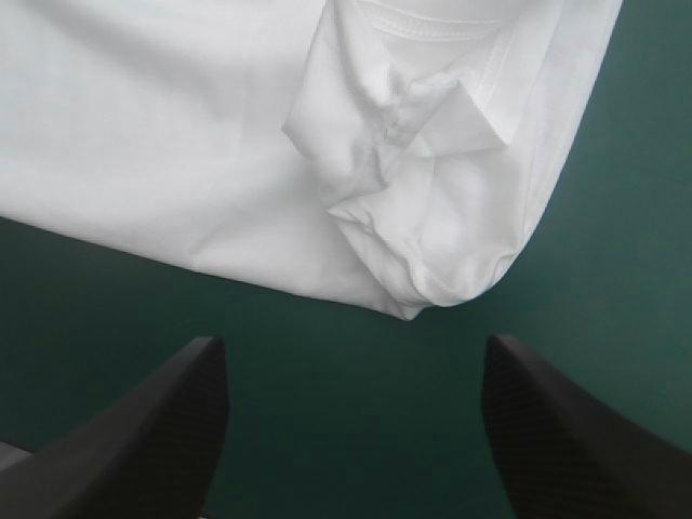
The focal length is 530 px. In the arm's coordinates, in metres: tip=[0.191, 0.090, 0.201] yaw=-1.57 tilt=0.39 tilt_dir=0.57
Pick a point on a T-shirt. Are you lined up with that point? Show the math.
T-shirt: at (422, 271)
Spot straight below the gripper: (400, 304)
Offset right in the image ~ 0.009 m
Offset up in the image ~ 0.014 m
Image right, in the arm's axes = (cos(yaw), sin(yaw)) = (cos(-1.57), sin(-1.57)) = (0.001, -1.000)
Image up, in the arm's axes = (-sin(yaw), cos(yaw)) = (1.000, 0.001)
Move = offset right * image right + offset up * image up = 0.009 * (0.001, -1.000) + 0.014 * (1.000, 0.001) = (0.014, -0.009) m
New position = tip + move = (0.191, 0.090) + (0.014, -0.009) = (0.205, 0.081) m
Distance to move = sqrt(0.014**2 + (-0.009)**2) = 0.017 m
Lined up (within 0.02 m)? 0.017 < 0.02, so yes
